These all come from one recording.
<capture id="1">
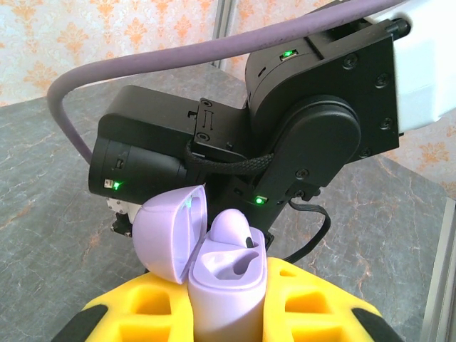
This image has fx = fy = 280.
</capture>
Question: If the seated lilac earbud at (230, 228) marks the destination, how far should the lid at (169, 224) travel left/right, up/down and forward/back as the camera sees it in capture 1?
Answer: right by 15 millimeters, down by 5 millimeters and forward by 21 millimeters

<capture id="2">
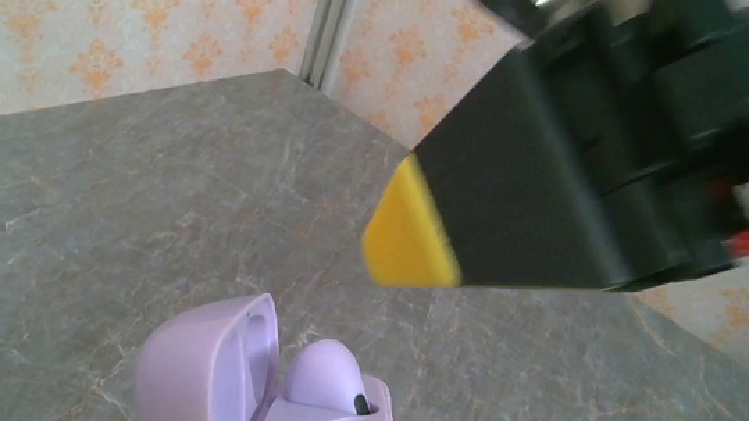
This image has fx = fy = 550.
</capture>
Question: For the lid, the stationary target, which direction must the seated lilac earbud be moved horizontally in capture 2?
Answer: left

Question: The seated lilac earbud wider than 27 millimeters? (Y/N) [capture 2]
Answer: N

